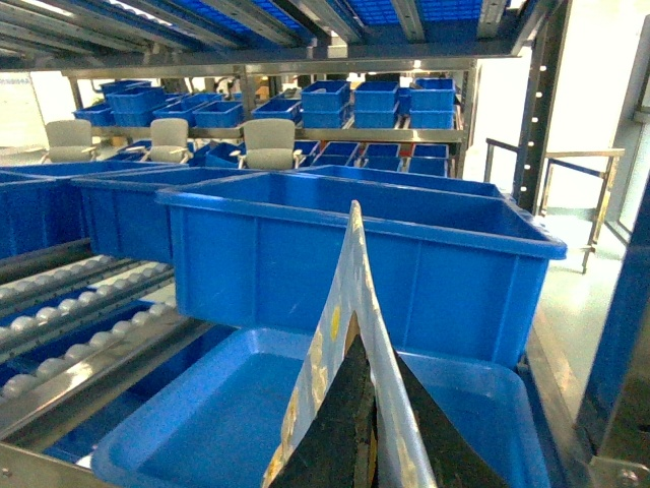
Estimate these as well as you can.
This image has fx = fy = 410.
(1) What's the distance between the surface at <87, 265> and the surface at <175, 462> in centimetres?
Solution: approximately 64.0 cm
(2) Say whether the surface at <83, 320> is located less than 40 cm from the camera that shot this.
Solution: no
(3) checking depth order, the surface at <52, 267> or the surface at <415, 337> nearer the camera?
Solution: the surface at <415, 337>
(4) depth of the surface at <87, 265> relative to the surface at <519, 418>, how much more
(Unit: centimetres)
Solution: approximately 44.2 cm
